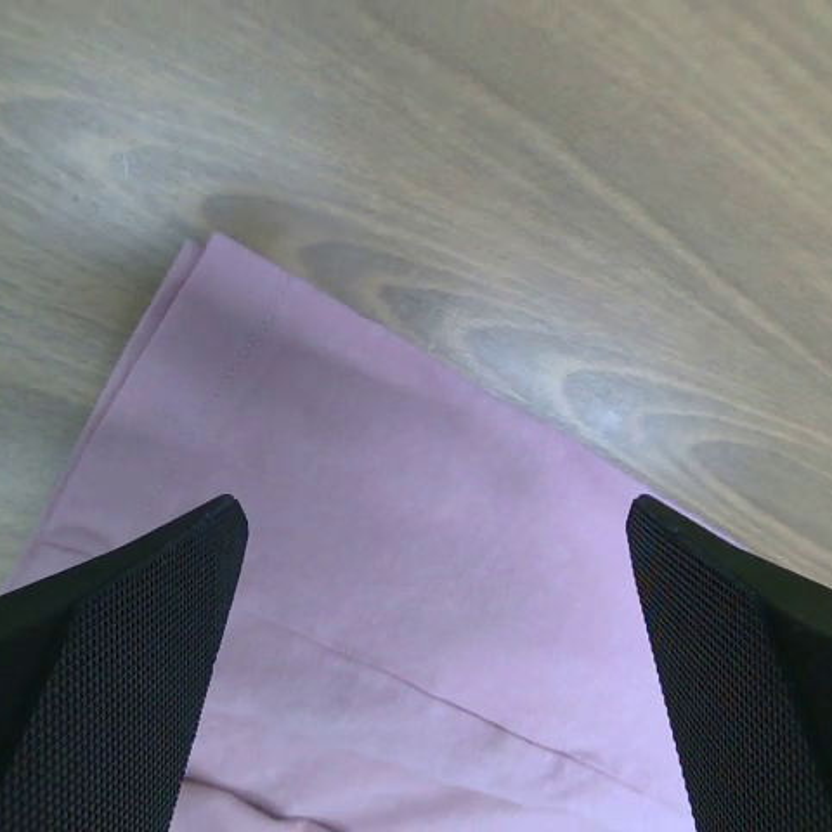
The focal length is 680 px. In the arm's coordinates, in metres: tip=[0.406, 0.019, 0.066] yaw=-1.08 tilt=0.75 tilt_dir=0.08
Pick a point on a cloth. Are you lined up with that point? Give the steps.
Cloth: pixel (434, 663)
Spot straight below the gripper: (378, 457)
Offset right in the image: about 0.017 m
Offset up in the image: about -0.070 m
Image right, in the arm's axes = (cos(yaw), sin(yaw)) = (cos(-1.08), sin(-1.08)) = (0.471, -0.882)
Image up, in the arm's axes = (-sin(yaw), cos(yaw)) = (0.882, 0.471)
Move = offset right * image right + offset up * image up = 0.017 * (0.471, -0.882) + (-0.070) * (0.882, 0.471) = (-0.054, -0.048) m
Target = tip + move = (0.406, 0.019) + (-0.054, -0.048) = (0.352, -0.029) m
Distance to move = sqrt((-0.054)^2 + (-0.048)^2) = 0.072 m
Lined up (within 0.02 m)? 0.072 >= 0.02, so no
